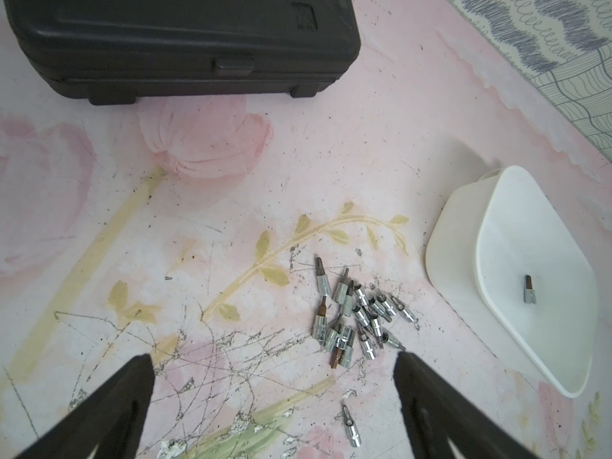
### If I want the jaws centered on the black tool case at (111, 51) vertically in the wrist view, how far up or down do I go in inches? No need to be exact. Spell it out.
four inches up

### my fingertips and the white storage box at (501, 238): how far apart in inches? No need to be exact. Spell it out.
seventeen inches

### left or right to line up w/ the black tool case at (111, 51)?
left

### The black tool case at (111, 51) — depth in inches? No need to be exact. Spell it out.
six inches

